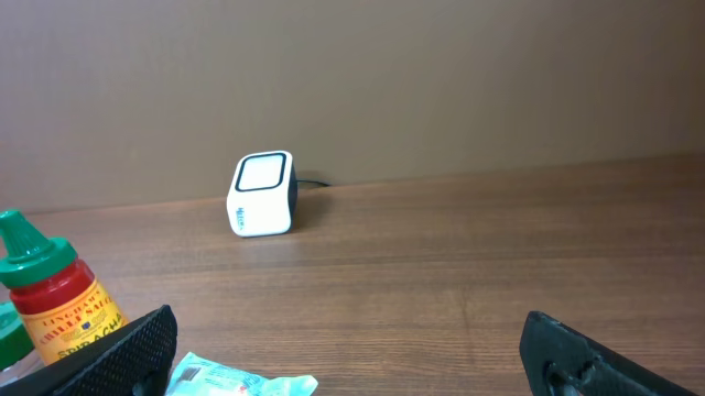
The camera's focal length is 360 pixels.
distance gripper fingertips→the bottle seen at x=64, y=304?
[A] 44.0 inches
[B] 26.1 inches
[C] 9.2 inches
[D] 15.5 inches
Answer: C
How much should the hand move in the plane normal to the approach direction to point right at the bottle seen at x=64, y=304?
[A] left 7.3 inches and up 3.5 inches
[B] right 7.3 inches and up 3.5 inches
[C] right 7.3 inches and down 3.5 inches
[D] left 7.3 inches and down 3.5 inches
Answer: D
